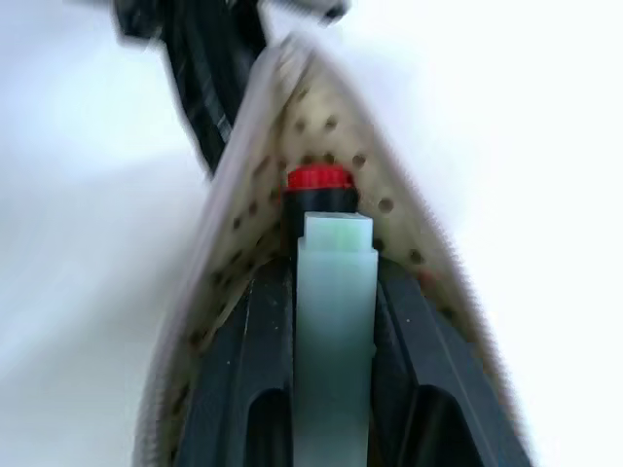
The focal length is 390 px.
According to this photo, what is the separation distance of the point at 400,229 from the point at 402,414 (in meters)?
0.048

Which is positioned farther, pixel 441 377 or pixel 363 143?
pixel 363 143

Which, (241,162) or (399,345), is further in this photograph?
(241,162)

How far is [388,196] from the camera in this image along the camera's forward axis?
0.319 feet

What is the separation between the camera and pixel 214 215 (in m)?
0.088

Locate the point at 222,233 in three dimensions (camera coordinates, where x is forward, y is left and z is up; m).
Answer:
(0.089, 0.019, 0.000)

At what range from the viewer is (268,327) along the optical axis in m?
0.065

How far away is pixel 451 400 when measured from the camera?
0.057 m

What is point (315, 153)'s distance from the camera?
100 millimetres

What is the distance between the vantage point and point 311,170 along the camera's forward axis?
89mm

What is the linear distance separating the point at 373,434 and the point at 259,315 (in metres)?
0.034

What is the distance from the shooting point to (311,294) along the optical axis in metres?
0.075

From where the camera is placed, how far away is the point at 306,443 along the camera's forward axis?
0.074m

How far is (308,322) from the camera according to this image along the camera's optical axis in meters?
0.075

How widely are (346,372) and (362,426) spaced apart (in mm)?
11

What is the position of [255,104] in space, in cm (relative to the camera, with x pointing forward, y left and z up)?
(9.2, 1.2, 3.1)

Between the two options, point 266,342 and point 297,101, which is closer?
point 266,342

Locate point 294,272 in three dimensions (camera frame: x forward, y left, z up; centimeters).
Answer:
(8.4, 0.3, -0.9)

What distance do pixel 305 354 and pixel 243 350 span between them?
17 millimetres

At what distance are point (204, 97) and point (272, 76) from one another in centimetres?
2.1

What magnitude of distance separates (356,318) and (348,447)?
2.5 cm
